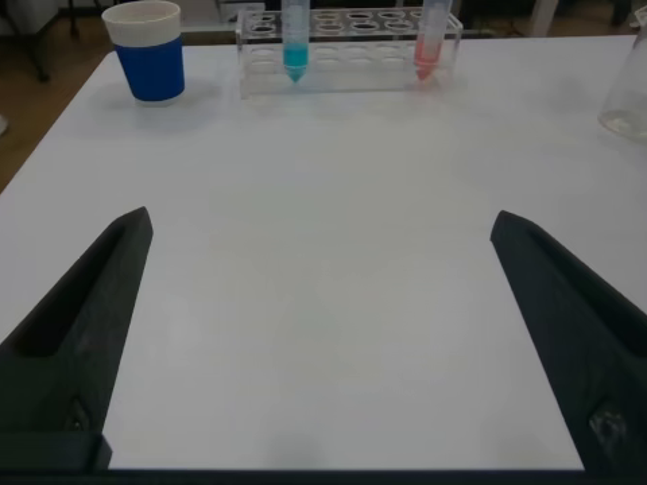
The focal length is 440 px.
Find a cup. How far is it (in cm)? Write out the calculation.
Pixel: (155, 38)
Edge pixels: (117, 55), (180, 51)
Apparent size = sqrt((180 - 117)^2 + (55 - 51)^2) = 63 px
Real size: about 6.4 cm
Distance from the camera = focal length * real size / apparent size = 440 * 6.4 / 63 = 44.7 cm
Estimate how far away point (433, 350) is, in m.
0.26
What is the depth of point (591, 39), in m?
0.61
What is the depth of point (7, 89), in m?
2.22
